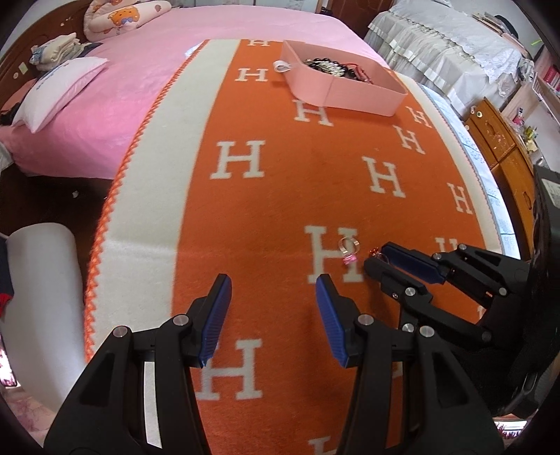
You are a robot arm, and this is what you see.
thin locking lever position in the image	Thin locking lever not visible
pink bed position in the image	(x=139, y=70)
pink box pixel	(x=350, y=92)
